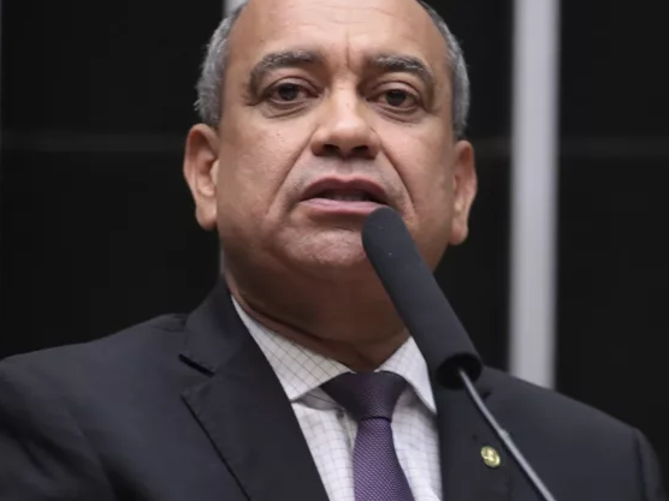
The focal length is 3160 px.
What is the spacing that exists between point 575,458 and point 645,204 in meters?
5.34

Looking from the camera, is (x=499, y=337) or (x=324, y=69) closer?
(x=324, y=69)

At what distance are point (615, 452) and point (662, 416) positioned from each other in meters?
5.30

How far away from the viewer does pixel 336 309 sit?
3.99m

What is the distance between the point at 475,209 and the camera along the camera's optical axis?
9.43 m

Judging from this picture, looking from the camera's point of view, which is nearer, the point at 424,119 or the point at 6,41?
the point at 424,119

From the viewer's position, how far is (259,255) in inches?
156

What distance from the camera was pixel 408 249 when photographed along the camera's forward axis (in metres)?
3.09

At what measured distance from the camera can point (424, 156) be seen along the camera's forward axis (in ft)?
13.2

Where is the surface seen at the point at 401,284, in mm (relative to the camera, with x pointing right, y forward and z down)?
(63, 2960, 32)

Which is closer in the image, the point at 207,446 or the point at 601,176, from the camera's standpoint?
the point at 207,446

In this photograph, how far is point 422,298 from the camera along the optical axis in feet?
9.42

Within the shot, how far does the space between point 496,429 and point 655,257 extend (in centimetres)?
689

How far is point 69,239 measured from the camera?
939cm

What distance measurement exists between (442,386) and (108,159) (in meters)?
6.67

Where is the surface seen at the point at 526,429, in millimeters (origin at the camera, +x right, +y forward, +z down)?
(260, 4272, 243)

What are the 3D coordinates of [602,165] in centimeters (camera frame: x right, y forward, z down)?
(80, 948, -26)

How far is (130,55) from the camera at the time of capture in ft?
30.9

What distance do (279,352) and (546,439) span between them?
42 centimetres

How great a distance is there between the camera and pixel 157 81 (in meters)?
9.43

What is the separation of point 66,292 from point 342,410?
18.0 feet
